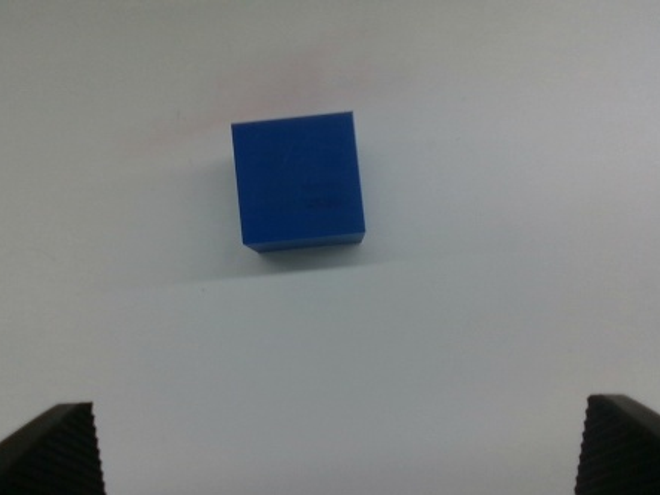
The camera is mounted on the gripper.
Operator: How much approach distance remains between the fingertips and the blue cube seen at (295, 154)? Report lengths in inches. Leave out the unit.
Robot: 6
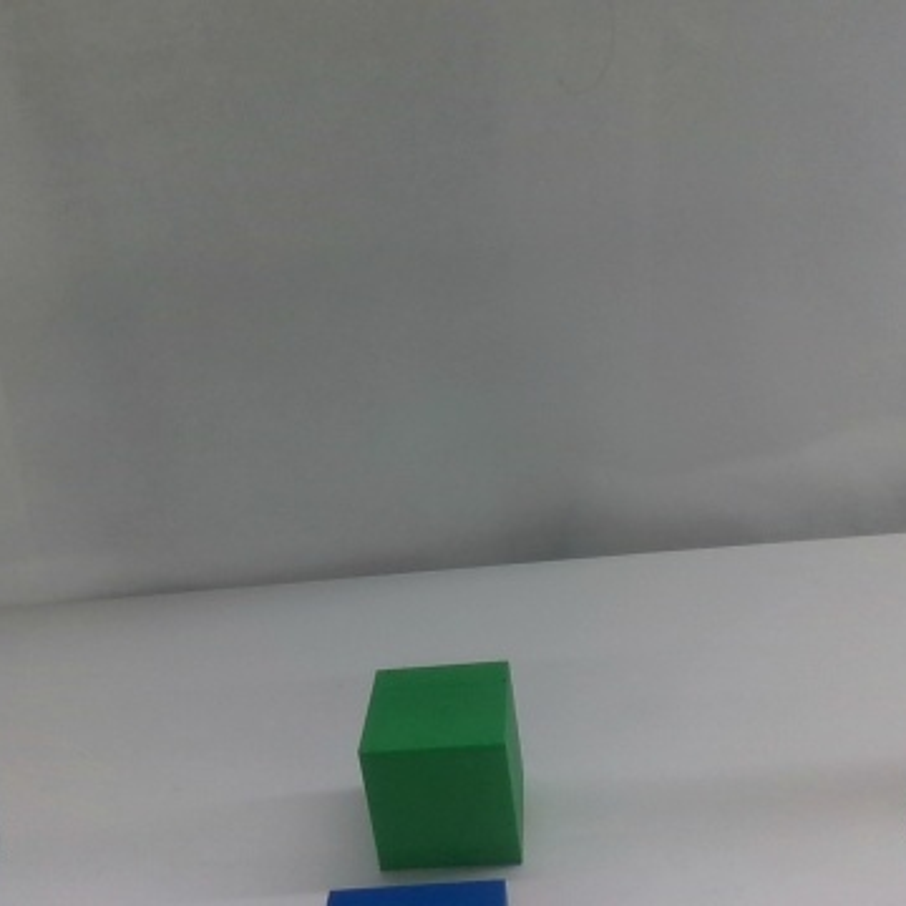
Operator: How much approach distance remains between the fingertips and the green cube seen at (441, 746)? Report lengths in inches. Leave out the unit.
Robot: 8
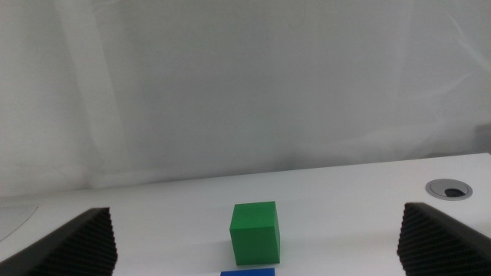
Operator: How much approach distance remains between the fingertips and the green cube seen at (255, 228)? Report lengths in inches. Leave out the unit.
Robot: 8
